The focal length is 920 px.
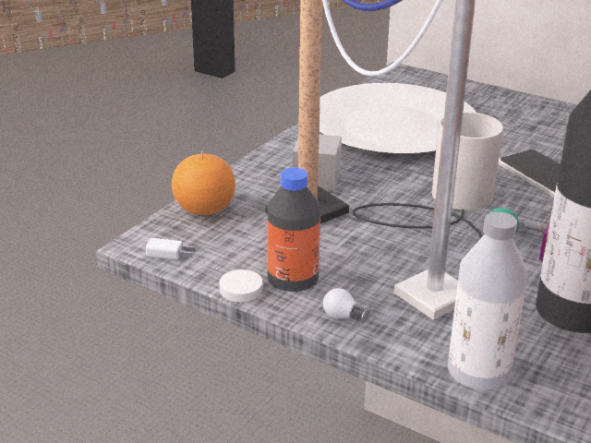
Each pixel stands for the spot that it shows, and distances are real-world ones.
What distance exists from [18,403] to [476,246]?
1.577 meters

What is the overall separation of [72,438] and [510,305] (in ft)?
4.724

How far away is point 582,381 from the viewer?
0.932 m

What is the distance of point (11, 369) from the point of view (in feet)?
7.412

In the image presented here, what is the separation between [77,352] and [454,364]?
1.577 metres

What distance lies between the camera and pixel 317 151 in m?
1.162

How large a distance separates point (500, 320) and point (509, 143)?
589 mm

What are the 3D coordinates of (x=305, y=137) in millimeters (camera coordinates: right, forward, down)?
(12, 1147, -105)

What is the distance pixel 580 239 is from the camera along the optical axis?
94.7cm

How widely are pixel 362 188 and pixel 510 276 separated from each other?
0.446m

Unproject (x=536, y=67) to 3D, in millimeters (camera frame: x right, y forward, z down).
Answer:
(410, 1552, -261)

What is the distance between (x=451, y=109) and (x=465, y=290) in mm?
186

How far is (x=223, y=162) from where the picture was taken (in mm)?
1188

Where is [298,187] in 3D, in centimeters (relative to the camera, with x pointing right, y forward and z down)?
(0.4, 101.1, -3.7)

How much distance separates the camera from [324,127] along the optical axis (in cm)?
141.1

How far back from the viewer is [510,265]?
857mm

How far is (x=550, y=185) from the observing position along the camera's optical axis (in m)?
1.277

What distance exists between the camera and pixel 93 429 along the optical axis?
2.083 m
